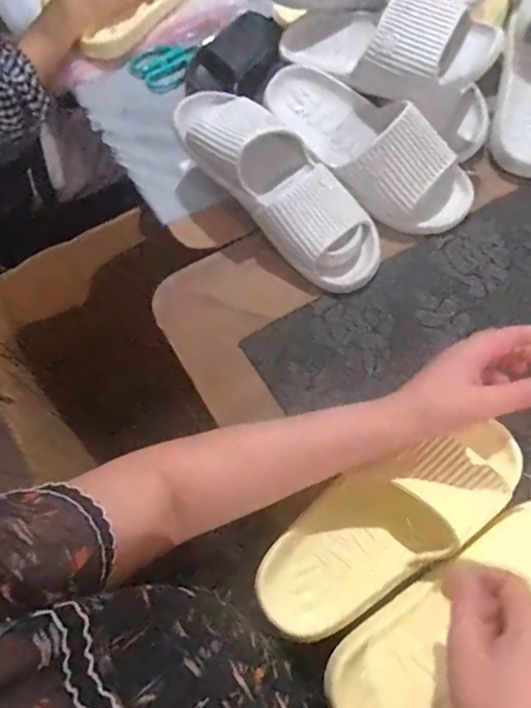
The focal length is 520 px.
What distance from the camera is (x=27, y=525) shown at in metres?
0.270

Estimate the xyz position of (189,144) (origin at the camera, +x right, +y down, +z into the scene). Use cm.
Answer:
(-8.5, -23.5, 57.8)

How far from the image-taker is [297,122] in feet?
2.028

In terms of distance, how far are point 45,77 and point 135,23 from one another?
0.161 meters

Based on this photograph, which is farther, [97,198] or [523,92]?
[97,198]

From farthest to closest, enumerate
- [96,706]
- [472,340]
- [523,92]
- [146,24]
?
[146,24]
[523,92]
[472,340]
[96,706]

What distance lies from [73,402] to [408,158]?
0.528 m

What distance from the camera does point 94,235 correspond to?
0.660 meters

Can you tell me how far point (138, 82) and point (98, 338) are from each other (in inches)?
14.35

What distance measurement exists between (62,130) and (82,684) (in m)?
0.850

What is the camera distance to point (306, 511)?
1.498ft

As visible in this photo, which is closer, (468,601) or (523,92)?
(468,601)

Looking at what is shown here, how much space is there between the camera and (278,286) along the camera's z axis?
22.77 inches

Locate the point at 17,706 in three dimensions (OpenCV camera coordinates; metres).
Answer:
(-0.095, 0.135, 0.198)

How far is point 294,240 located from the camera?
558 millimetres

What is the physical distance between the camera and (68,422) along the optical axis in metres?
0.710

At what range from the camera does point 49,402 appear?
0.690m

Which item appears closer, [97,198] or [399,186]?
[399,186]

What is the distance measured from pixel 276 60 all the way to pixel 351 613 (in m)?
0.653

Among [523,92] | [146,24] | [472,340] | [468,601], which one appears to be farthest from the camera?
[146,24]

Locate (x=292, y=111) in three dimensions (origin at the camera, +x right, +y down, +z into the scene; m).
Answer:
(0.032, -0.290, 0.617)

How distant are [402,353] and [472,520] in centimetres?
18.4

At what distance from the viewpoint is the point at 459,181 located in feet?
2.011
